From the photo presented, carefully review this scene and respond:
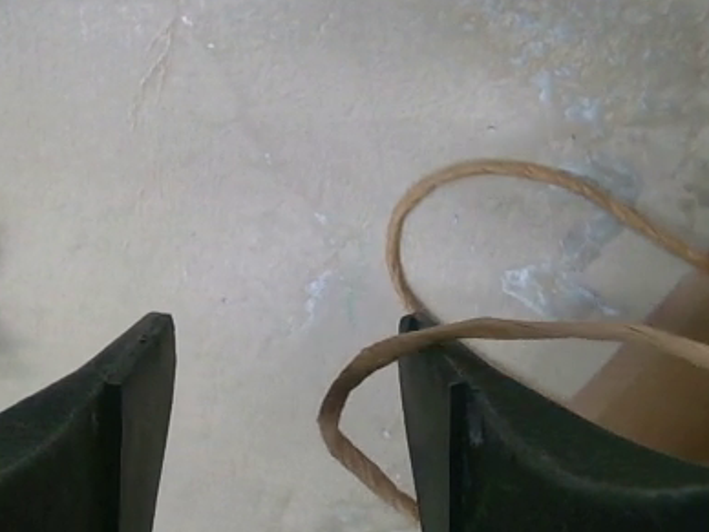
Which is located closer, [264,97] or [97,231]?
[264,97]

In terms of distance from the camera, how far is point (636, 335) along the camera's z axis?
239 millimetres

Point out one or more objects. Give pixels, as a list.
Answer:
- string handle (501, 335)

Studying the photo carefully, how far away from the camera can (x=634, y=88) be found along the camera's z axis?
21.3cm

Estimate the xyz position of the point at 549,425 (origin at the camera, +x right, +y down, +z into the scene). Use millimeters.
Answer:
(24, 20, 92)

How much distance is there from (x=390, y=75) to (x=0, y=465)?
0.592 feet

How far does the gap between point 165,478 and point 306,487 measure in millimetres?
66

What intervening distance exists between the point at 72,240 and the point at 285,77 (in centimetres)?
11.2

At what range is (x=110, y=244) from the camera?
0.892 feet

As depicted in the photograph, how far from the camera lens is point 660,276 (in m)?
0.233

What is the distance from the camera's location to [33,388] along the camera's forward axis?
31.1 centimetres

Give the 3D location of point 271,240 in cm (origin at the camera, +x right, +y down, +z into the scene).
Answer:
(-3.0, -0.9, 25.7)

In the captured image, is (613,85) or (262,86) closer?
(613,85)

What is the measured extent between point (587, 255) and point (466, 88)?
2.59 inches

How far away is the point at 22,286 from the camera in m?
0.290

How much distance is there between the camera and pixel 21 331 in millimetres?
300

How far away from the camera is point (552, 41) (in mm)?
212

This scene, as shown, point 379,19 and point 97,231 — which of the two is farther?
point 97,231
